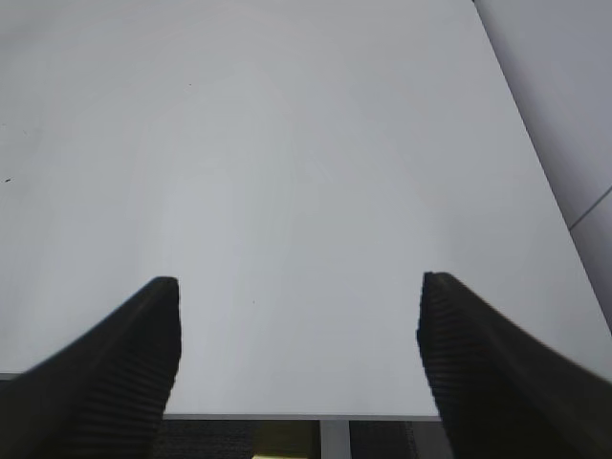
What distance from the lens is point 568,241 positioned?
0.433m

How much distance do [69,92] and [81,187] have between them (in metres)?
0.124

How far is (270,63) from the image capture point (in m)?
0.532

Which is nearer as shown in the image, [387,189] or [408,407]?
[408,407]

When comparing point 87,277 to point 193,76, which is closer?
point 87,277

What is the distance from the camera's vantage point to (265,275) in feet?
1.240

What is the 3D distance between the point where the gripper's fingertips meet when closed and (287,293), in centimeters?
25.4

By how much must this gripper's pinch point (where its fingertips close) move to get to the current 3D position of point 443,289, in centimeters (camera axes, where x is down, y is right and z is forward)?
(-0.8, 3.2, -1.5)

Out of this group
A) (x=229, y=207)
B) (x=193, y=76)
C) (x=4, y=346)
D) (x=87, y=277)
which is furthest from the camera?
(x=193, y=76)

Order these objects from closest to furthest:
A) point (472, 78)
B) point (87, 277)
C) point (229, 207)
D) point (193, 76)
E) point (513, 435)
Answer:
point (513, 435) < point (87, 277) < point (229, 207) < point (193, 76) < point (472, 78)

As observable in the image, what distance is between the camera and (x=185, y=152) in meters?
0.442

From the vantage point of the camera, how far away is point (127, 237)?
38.3cm

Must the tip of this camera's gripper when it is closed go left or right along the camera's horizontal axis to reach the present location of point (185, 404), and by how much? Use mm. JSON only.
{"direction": "left", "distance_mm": 81}

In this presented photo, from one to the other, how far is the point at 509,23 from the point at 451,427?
0.610 meters

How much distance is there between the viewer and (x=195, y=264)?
376mm

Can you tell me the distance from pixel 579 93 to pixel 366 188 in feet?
0.797

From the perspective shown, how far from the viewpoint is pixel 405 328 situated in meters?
0.366

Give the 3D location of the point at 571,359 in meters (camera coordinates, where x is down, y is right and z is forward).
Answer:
(0.114, 0.204, 0.367)

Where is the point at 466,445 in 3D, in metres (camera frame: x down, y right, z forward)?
(0.047, 0.032, 0.095)

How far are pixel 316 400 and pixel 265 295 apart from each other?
0.282ft

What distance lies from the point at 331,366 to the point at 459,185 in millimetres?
223

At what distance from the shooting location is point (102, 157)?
0.427m

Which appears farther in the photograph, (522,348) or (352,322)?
(352,322)

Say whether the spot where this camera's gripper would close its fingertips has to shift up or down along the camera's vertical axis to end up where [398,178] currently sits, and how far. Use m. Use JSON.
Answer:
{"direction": "up", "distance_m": 0.058}

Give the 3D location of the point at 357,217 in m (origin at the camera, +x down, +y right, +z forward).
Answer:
(0.005, 0.044, 0.422)

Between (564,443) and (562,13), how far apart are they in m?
0.555

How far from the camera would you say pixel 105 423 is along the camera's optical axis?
0.078m
